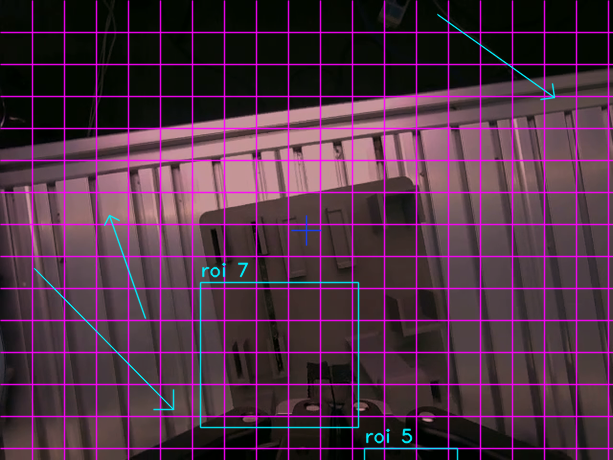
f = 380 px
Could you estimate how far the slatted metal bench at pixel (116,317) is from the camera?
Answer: 361 millimetres
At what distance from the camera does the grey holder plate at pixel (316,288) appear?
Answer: 360 millimetres
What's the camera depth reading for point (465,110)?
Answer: 377 millimetres
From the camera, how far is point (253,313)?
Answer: 357 millimetres
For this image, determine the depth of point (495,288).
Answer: 375 millimetres
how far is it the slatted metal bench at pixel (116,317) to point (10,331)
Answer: 99 millimetres
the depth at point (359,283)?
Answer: 361 millimetres
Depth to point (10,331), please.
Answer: 355 millimetres
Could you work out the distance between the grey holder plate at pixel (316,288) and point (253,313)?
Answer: 64 millimetres
